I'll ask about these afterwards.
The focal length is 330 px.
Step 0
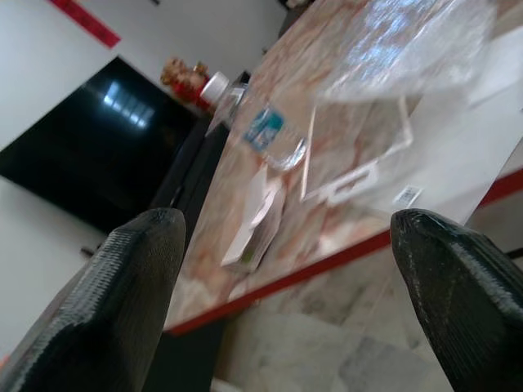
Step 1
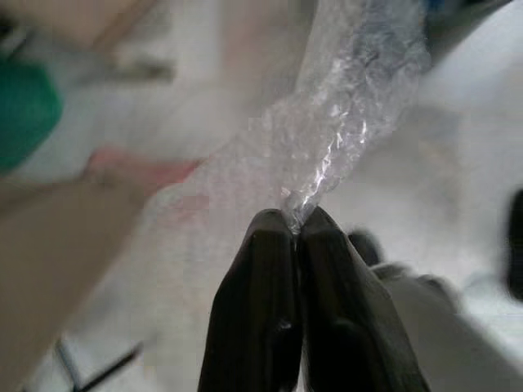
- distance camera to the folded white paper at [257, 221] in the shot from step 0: 0.339 m
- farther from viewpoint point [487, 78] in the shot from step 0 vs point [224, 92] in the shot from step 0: Point [224, 92] in the shot from step 0
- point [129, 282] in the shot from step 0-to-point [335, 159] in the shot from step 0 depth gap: 0.267 m
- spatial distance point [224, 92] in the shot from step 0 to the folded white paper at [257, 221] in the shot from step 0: 0.138 m
